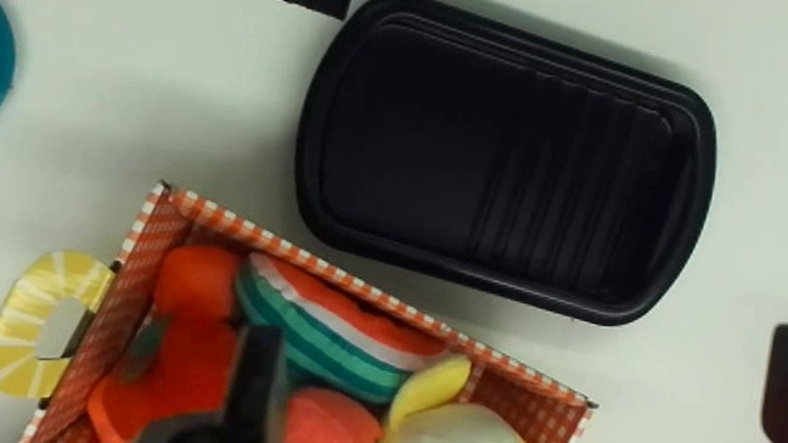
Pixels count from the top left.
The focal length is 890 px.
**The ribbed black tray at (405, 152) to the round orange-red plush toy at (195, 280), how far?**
Approx. 6.1 inches.

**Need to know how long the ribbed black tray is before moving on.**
Approx. 10.1 inches.

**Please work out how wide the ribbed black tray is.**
Approx. 6.1 inches.

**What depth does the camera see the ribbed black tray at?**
Approx. 21.7 inches.

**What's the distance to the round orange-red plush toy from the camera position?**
Approx. 19.3 inches.

